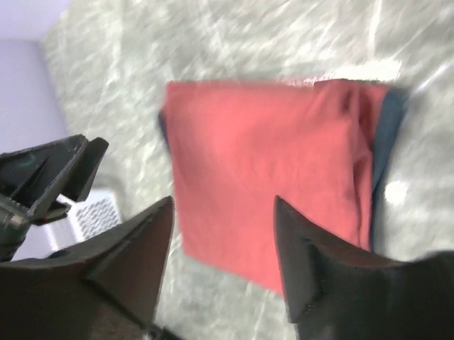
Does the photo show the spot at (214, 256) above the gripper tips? No.
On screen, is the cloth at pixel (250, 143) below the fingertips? No.
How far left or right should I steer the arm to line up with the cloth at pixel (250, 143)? 22 mm to the right, approximately.
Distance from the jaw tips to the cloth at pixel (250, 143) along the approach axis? About 113 mm.
